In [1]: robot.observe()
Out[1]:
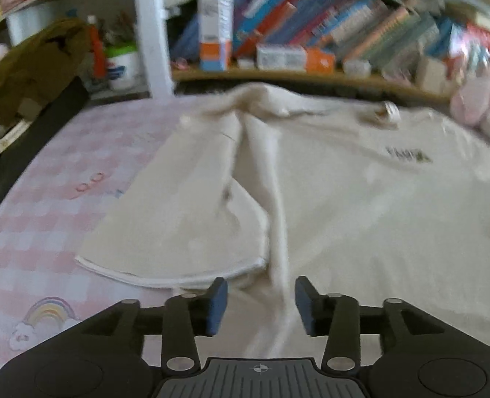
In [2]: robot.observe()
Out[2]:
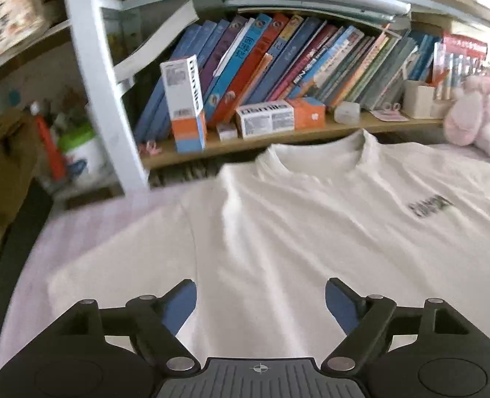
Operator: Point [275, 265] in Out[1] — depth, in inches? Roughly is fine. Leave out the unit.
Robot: 8
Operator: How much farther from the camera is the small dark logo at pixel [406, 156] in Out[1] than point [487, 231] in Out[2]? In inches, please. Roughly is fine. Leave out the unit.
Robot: 3
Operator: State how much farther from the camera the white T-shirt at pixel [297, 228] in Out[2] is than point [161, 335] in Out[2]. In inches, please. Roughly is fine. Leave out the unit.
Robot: 9
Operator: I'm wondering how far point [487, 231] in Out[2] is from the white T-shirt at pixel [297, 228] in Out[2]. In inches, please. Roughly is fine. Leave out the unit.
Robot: 10
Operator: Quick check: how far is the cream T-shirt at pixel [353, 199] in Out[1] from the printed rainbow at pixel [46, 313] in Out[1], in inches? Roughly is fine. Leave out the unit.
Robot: 13
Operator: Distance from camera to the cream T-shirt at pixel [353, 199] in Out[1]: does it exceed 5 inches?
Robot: yes
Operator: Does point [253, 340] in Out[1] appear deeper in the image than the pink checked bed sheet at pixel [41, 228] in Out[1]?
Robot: no
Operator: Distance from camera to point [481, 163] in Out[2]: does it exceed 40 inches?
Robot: no
